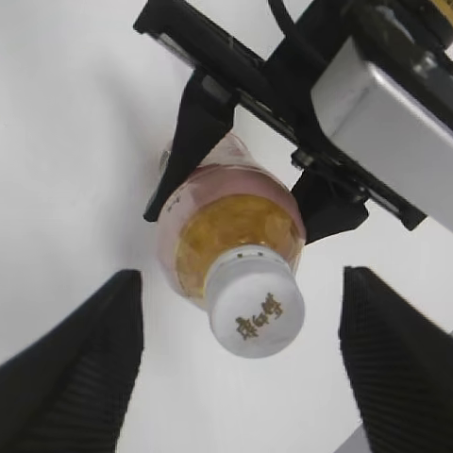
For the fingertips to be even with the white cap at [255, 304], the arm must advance 2.8 cm.
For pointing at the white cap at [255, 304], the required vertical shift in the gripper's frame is down.
